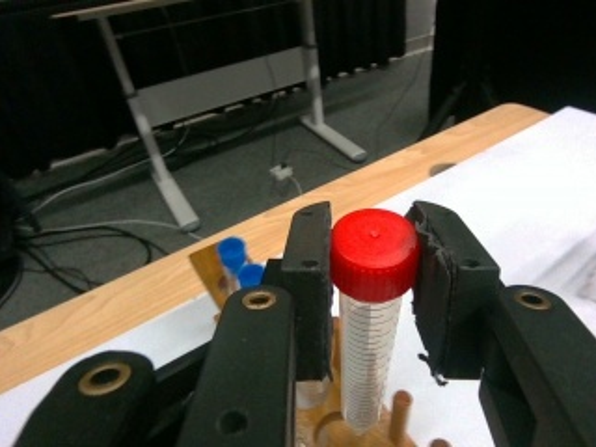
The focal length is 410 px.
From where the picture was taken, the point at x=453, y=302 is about 0.07 m away.
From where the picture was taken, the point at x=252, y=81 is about 1.71 m away.
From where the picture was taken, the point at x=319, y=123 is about 1.90 m away.
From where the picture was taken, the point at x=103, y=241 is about 1.50 m away.
